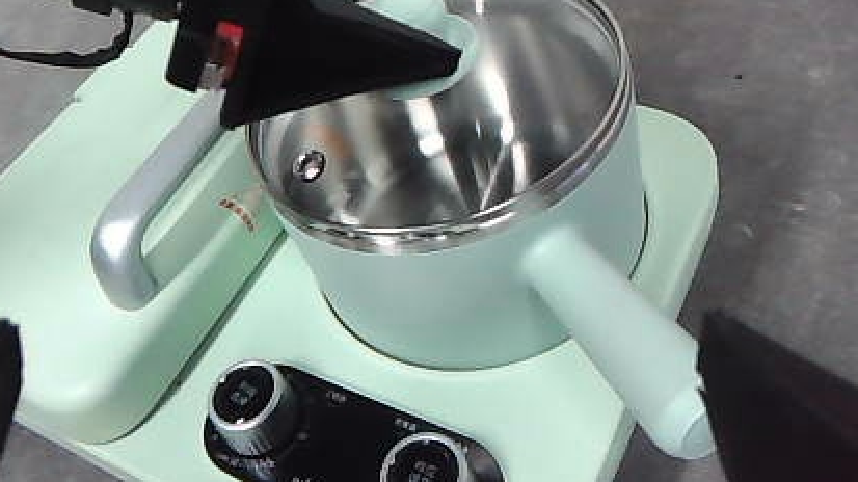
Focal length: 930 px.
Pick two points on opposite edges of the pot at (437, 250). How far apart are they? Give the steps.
Real size: about 13.4 cm
Edges: (315, 273), (642, 197)
Apparent size = sqrt((642 - 315)^2 + (273 - 197)^2) = 336 px
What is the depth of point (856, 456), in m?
0.087
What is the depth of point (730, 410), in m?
0.111
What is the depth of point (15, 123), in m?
0.709
